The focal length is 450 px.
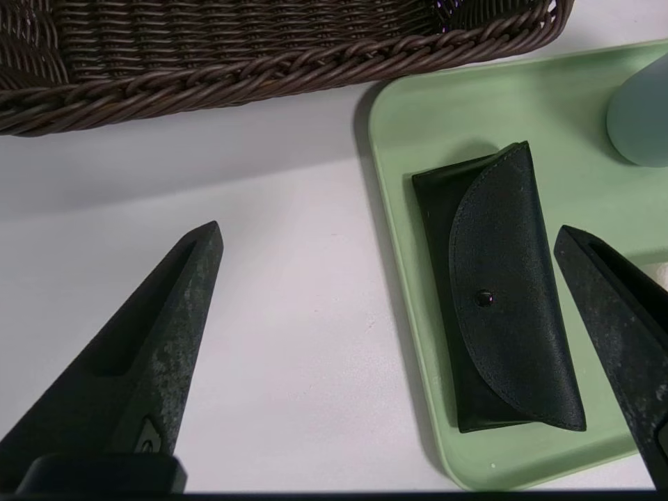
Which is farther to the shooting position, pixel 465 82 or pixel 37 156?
pixel 465 82

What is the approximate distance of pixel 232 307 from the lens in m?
0.275

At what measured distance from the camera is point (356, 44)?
0.633 feet

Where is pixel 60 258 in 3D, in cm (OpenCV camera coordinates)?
(-16.0, 0.5, 26.9)

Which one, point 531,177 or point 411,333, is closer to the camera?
point 531,177

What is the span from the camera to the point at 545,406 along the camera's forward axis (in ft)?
0.813

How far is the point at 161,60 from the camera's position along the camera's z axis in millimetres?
272

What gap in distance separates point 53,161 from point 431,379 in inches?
10.46

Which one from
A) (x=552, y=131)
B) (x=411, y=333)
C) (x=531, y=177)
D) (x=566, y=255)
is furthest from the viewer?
(x=552, y=131)

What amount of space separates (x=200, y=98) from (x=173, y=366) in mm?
129

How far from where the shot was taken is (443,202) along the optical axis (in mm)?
271

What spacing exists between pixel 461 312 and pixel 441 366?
0.044 meters

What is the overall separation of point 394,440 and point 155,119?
248 mm

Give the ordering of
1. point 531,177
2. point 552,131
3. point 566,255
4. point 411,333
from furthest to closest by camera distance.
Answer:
1. point 552,131
2. point 411,333
3. point 531,177
4. point 566,255

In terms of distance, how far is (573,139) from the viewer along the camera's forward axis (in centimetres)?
30.7

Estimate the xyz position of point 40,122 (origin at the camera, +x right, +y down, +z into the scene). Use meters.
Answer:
(-0.113, -0.050, 0.177)

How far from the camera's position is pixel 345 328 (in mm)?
280

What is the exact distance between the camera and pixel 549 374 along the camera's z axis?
0.817 feet

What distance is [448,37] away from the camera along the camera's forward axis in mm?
200

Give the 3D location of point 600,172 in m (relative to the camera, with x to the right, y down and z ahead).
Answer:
(0.187, -0.055, 0.306)

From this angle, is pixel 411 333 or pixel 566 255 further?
pixel 411 333

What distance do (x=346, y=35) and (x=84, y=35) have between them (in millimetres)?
156

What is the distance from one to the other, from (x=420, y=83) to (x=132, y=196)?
19.6 centimetres
